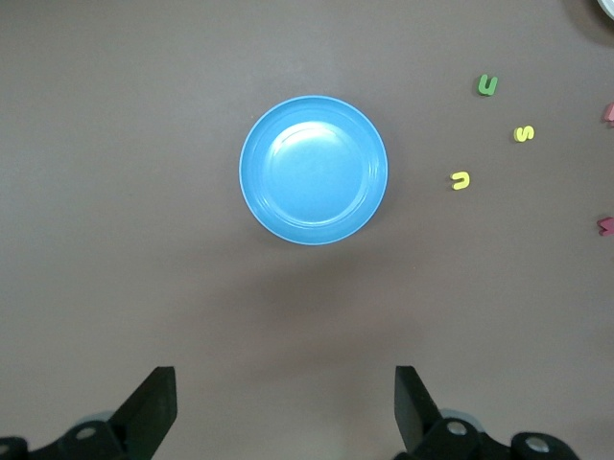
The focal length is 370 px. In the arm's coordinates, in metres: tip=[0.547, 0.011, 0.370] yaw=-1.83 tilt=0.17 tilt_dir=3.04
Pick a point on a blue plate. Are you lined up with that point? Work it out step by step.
Blue plate: pixel (314, 163)
Going straight down, the gripper lands at: (295, 211)
Offset right in the image ≈ 0.028 m
Offset up in the image ≈ 0.065 m
Image right, in the arm's axes = (cos(yaw), sin(yaw)) = (cos(-1.83), sin(-1.83)) = (-0.256, -0.967)
Image up, in the arm's axes = (-sin(yaw), cos(yaw)) = (0.967, -0.256)
Move = offset right × image right + offset up × image up = 0.028 × (-0.256, -0.967) + 0.065 × (0.967, -0.256) = (0.056, -0.044) m
Target = tip + move = (0.547, 0.011) + (0.056, -0.044) = (0.603, -0.033) m
Length of the move = √(0.056² + (-0.044)²) = 0.071 m
Lined up (within 0.02 m)? 0.071 ≥ 0.02, so no
